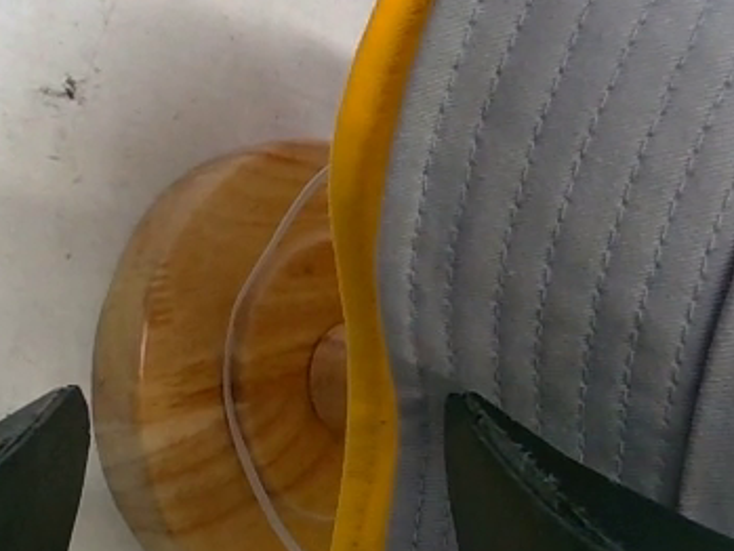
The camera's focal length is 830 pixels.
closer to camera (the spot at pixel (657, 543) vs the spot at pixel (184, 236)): spot at pixel (657, 543)
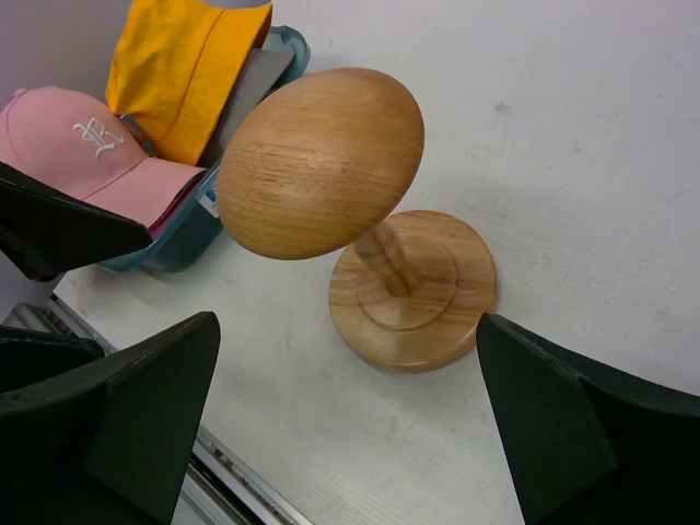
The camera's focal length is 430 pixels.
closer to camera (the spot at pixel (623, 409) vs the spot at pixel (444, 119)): spot at pixel (623, 409)
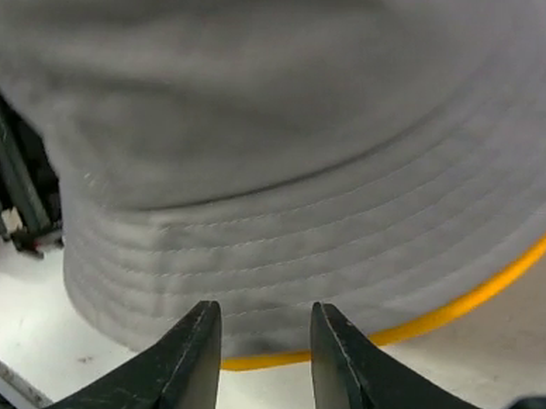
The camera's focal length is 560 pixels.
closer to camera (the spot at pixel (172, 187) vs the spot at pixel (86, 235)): spot at pixel (172, 187)
